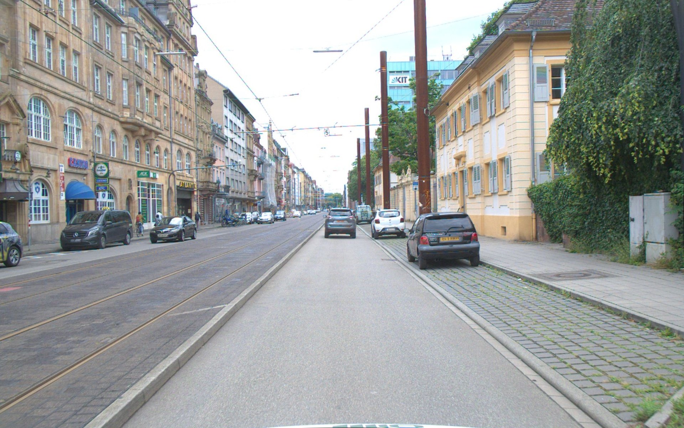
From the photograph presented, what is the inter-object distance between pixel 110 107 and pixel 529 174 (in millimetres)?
32421

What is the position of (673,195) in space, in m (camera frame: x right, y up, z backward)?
(6.47, 0.29, -11.42)

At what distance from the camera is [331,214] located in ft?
106

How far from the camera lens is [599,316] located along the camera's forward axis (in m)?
7.73

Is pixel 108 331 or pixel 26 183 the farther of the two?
pixel 26 183

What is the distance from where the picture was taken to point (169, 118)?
57.3 meters

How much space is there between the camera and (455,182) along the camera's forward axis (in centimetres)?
3318

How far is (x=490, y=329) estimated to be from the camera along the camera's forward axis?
7.52 metres

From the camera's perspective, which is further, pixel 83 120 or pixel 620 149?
pixel 83 120

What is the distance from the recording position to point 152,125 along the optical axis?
161ft

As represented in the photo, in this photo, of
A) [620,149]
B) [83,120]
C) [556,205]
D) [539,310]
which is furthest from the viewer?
[83,120]

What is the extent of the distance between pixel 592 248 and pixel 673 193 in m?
4.26

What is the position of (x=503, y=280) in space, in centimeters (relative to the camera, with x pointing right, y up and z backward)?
(318, -137, -1173)

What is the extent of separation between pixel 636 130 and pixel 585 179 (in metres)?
2.29

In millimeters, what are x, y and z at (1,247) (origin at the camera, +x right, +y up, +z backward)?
(-10557, -1082, -17529)

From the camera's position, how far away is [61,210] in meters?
34.2

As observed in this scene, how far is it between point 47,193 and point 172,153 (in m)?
24.4

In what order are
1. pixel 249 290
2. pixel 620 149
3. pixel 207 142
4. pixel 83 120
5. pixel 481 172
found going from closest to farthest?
1. pixel 249 290
2. pixel 620 149
3. pixel 481 172
4. pixel 83 120
5. pixel 207 142

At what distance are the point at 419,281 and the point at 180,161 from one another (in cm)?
5294

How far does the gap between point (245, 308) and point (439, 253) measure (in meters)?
7.03

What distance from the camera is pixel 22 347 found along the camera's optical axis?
6.20 meters

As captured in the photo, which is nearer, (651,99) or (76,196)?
(651,99)

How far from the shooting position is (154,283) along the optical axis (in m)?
11.8
